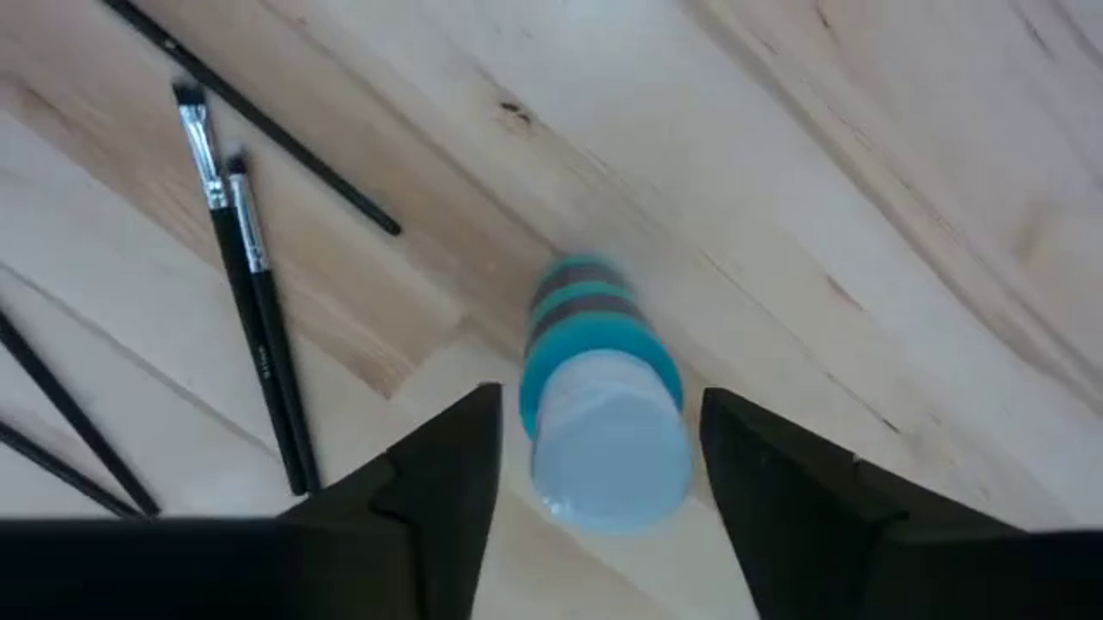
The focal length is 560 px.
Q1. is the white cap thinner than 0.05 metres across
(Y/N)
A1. Y

